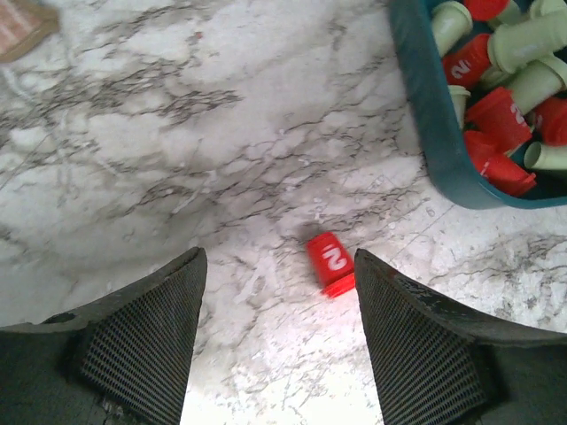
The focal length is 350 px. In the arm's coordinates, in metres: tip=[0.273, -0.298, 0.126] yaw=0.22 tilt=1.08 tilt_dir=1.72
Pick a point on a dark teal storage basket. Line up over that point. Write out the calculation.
Dark teal storage basket: pixel (454, 174)
Going straight down, the gripper lands at: (257, 267)
Error right in the picture ~ 0.140 m
Error up in the picture ~ 0.064 m
Picture right, in the arm's axes = (cos(yaw), sin(yaw)) = (cos(0.22), sin(0.22)) = (0.976, 0.218)
Picture up, in the arm's axes = (-sin(yaw), cos(yaw)) = (-0.218, 0.976)
Move = error right * picture right + error up * picture up = 0.140 * (0.976, 0.218) + 0.064 * (-0.218, 0.976) = (0.123, 0.093) m
New position = tip + move = (0.273, -0.298) + (0.123, 0.093) = (0.396, -0.205) m
Length of the move = sqrt(0.123**2 + 0.093**2) = 0.154 m
Already lined up (within 0.02 m)? 0.154 >= 0.02, so no
